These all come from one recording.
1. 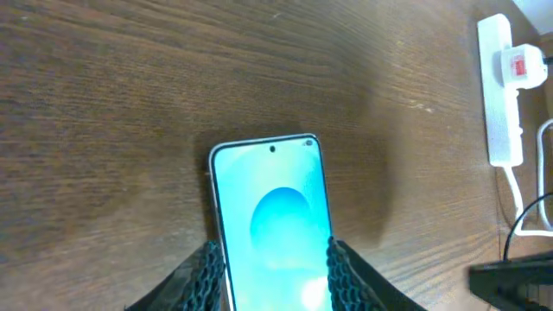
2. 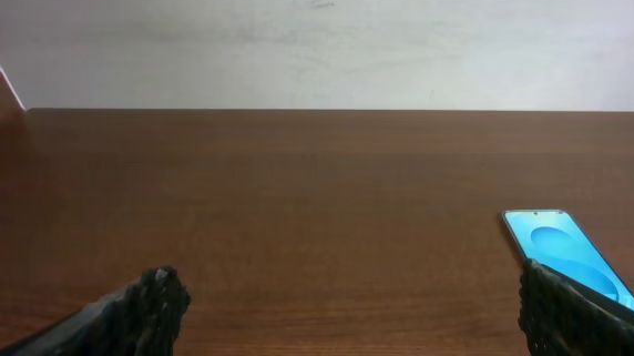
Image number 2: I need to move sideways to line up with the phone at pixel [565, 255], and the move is 19.0 centimetres to the right.
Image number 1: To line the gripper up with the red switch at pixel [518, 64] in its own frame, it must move 2.3 centimetres up.
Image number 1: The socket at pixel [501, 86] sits 42.1 centimetres from the gripper's fingertips.
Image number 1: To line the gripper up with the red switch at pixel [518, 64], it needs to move 29.7 centimetres to the right.
